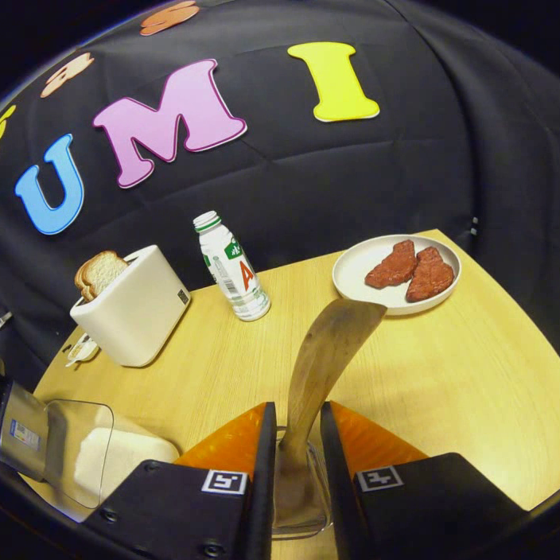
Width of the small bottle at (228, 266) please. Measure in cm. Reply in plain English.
For the small bottle at (228, 266), the width is 5.8 cm.
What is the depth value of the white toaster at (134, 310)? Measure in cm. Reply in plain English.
The white toaster at (134, 310) is at a depth of 37.4 cm.
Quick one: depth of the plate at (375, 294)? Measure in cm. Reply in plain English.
The range from the camera to the plate at (375, 294) is 35.0 cm.
